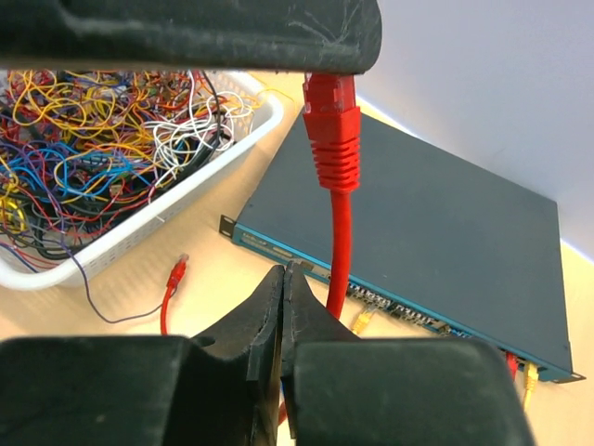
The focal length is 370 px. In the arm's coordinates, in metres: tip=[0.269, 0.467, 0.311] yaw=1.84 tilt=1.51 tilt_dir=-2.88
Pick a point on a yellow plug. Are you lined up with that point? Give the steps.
Yellow plug: pixel (529, 389)
Spot straight below the gripper: (286, 273)
Gap right in the picture ≈ 0.003 m
Gap up in the picture ≈ -0.066 m
Picture right, in the arm's axes = (cos(yaw), sin(yaw)) = (cos(1.84), sin(1.84)) = (-0.266, 0.964)
Picture up, in the arm's axes = (-sin(yaw), cos(yaw)) = (-0.964, -0.266)
Move = gap right × picture right + gap up × picture up = 0.003 × (-0.266, 0.964) + (-0.066) × (-0.964, -0.266) = (0.063, 0.020) m
Target = tip + move = (0.269, 0.467) + (0.063, 0.020) = (0.332, 0.487) m
Distance to move = √(0.063² + 0.020²) = 0.066 m
Lined up (within 0.02 m)? 0.066 ≥ 0.02, so no
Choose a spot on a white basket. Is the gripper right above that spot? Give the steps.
White basket: pixel (128, 232)
Spot straight below the gripper: (286, 273)
Gap right in the picture ≈ -0.114 m
Gap up in the picture ≈ 0.117 m
Picture right, in the arm's axes = (cos(yaw), sin(yaw)) = (cos(1.84), sin(1.84)) = (-0.266, 0.964)
Picture up, in the arm's axes = (-sin(yaw), cos(yaw)) = (-0.964, -0.266)
Move = gap right × picture right + gap up × picture up = -0.114 × (-0.266, 0.964) + 0.117 × (-0.964, -0.266) = (-0.082, -0.141) m
Target = tip + move = (0.269, 0.467) + (-0.082, -0.141) = (0.187, 0.326) m
Distance to move = √((-0.082)² + (-0.141)²) = 0.163 m
Lined up (within 0.02 m)? 0.163 ≥ 0.02, so no
